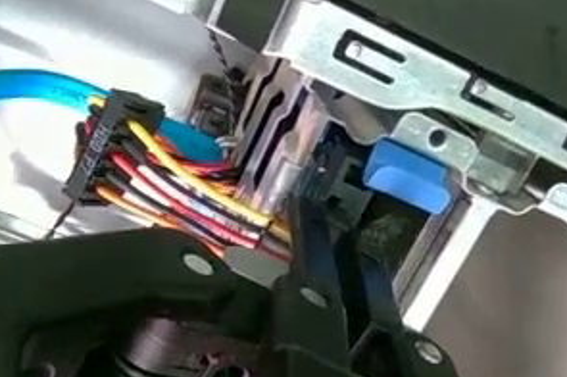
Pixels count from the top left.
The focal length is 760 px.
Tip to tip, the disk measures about 0.7 in.
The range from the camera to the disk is 5.7 in.
